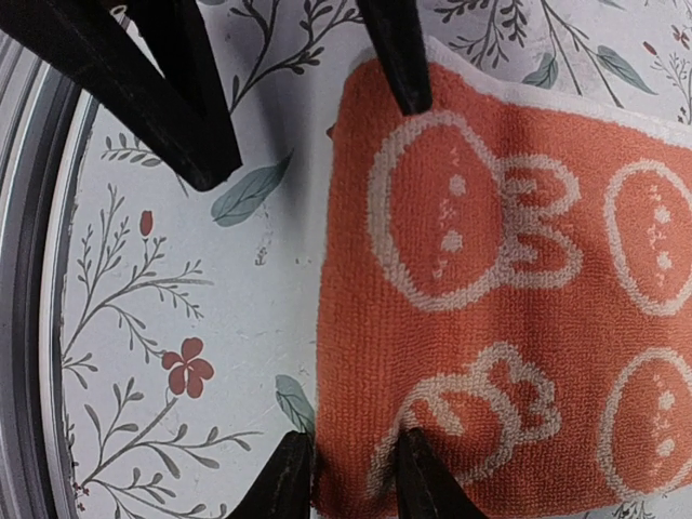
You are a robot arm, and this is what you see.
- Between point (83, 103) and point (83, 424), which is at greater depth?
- Point (83, 103)
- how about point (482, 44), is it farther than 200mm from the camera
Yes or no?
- No
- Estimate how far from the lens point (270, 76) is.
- 113mm
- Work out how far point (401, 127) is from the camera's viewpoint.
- 82mm
